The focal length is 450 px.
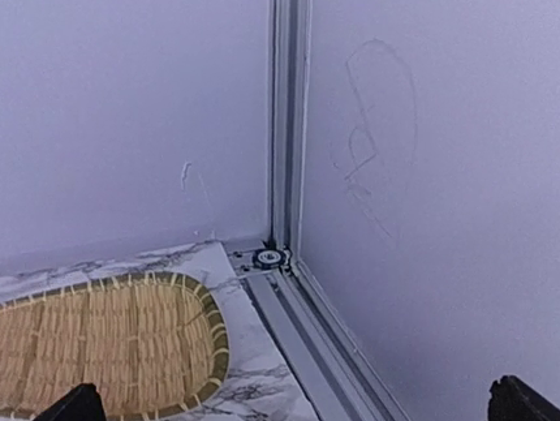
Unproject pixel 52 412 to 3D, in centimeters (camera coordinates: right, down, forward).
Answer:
(-4.7, 4.2, 7.9)

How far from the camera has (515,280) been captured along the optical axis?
0.225m

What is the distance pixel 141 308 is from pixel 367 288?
0.201 metres

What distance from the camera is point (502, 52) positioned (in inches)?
7.91

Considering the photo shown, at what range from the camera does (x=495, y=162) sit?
0.224 meters

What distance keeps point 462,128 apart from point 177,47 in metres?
0.287

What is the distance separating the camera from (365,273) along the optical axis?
1.256ft

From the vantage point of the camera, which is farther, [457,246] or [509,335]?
[457,246]

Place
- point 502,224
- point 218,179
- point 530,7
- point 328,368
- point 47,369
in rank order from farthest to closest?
point 218,179
point 328,368
point 47,369
point 502,224
point 530,7

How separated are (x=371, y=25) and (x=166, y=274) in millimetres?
277

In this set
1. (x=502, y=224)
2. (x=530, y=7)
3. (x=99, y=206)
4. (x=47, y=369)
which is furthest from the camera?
(x=99, y=206)

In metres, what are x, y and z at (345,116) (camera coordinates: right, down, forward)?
(0.055, -0.078, 0.368)

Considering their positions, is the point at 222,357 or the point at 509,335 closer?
the point at 509,335

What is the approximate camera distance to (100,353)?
0.346 m

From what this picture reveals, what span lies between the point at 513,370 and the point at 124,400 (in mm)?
267

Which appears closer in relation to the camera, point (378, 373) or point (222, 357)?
point (222, 357)

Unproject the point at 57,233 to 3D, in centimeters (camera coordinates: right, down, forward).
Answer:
(-24.4, 2.8, 45.3)

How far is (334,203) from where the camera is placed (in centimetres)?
41.7

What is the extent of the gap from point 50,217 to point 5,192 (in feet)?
0.184

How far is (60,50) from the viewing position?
1.211 ft

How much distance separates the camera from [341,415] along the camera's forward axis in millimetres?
330

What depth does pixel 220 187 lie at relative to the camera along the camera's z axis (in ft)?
1.631

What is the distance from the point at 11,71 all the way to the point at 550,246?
449mm
